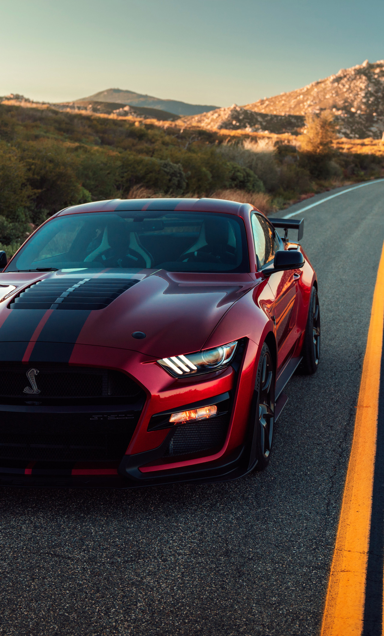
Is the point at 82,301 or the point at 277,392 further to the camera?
the point at 277,392

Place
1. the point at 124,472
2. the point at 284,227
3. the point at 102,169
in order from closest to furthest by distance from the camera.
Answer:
1. the point at 124,472
2. the point at 284,227
3. the point at 102,169

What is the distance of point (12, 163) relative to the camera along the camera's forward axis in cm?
1150

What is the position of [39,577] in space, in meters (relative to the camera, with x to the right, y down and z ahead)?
(-0.64, 1.10, 2.35)

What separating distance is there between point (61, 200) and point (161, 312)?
35.9 feet

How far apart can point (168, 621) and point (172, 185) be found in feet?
53.4

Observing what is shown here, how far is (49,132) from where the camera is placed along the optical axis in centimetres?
2505

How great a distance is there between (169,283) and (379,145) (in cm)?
7559

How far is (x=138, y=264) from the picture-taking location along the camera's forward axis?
3967mm

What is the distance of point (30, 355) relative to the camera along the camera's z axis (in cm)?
267

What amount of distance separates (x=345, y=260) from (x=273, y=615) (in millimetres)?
9259

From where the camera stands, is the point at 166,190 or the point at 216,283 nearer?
the point at 216,283

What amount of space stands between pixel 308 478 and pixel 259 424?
468 millimetres

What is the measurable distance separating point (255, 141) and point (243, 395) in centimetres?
4439

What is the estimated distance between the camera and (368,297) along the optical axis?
7.98 m

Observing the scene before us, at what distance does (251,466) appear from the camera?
9.67ft

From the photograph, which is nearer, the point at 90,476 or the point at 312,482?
the point at 90,476

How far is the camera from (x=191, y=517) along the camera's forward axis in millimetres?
2832

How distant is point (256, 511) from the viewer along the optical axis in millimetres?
2893

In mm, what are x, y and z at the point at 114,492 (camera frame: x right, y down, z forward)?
(-426, 958, 3059)

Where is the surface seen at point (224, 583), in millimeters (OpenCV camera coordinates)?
(136, 1108, 2324)

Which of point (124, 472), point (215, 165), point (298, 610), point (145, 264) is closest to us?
point (298, 610)

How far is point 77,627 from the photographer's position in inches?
81.3
